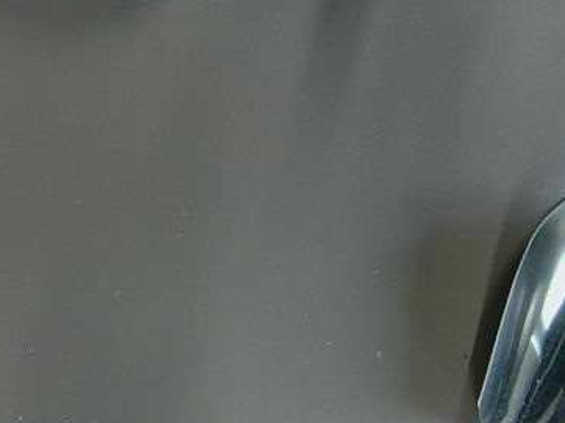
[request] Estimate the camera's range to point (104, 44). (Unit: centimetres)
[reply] 38.3
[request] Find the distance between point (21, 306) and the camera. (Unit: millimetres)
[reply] 370
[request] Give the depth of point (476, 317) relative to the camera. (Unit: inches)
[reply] 15.0
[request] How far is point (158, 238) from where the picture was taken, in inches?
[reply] 14.8
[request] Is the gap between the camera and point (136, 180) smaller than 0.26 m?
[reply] No
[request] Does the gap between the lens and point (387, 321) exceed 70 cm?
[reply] No
